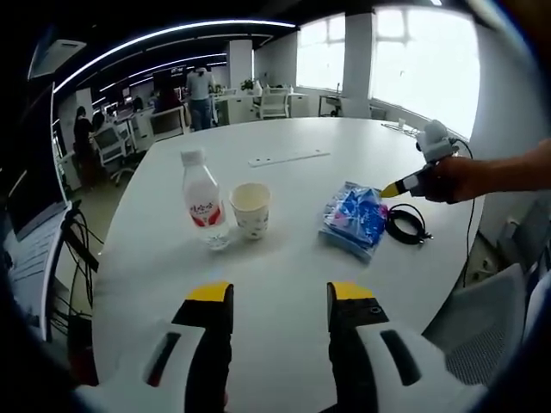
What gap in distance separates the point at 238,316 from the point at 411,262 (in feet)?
1.015

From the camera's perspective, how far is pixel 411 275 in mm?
241

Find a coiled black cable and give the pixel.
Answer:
(405, 224)

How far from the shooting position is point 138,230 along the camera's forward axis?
12.42 inches

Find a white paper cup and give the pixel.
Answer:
(251,209)

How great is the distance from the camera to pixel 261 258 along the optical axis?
284 mm

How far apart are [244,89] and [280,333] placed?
393.1 centimetres

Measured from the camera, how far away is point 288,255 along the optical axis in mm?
289

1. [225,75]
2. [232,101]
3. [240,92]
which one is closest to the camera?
[232,101]

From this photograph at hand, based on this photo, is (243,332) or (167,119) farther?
(167,119)

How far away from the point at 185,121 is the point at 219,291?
7.365 feet

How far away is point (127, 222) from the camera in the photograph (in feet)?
1.088

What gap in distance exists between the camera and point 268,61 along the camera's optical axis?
15.779 feet

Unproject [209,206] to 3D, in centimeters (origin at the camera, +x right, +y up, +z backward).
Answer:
(-9.7, -0.3, -23.6)

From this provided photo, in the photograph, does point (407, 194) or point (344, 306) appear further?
point (407, 194)

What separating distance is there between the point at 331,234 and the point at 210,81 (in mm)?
2795

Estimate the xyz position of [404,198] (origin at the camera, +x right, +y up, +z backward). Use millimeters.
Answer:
(344, 18, -423)

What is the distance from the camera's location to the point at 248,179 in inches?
18.75

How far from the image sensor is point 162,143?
80.0 cm

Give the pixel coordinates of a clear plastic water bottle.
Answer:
[204, 200]

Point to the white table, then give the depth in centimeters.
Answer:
(344, 155), 62.7 centimeters
